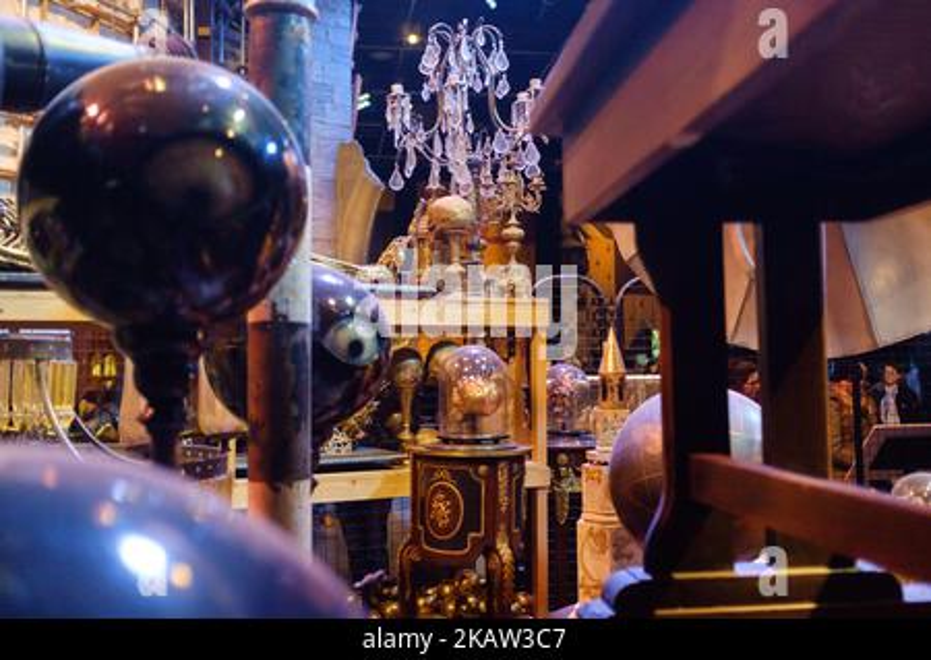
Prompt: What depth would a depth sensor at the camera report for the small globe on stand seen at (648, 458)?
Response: 2.72 m

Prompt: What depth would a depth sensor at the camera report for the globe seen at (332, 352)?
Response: 2.31 m

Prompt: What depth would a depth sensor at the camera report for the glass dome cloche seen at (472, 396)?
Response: 4.00 m

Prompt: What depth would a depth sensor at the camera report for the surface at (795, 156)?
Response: 2.21 m

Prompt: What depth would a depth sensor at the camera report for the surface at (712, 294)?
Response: 2.23 m

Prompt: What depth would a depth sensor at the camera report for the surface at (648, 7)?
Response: 1.91 m

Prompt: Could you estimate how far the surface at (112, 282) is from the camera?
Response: 1.87 m

